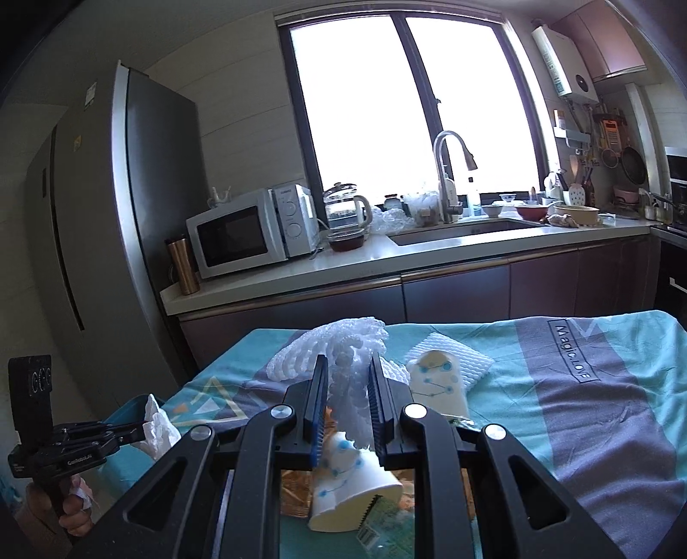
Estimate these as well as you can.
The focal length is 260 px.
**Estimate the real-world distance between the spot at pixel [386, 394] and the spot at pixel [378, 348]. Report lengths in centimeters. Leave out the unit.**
3.9

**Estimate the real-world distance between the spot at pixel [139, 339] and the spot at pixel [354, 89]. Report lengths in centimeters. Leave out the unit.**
147.8

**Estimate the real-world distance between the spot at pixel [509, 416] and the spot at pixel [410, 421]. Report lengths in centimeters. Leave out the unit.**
24.5

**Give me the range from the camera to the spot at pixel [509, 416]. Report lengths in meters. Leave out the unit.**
0.228

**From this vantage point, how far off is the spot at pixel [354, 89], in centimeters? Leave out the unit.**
106.1

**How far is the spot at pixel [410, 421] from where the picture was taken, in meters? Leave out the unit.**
0.069

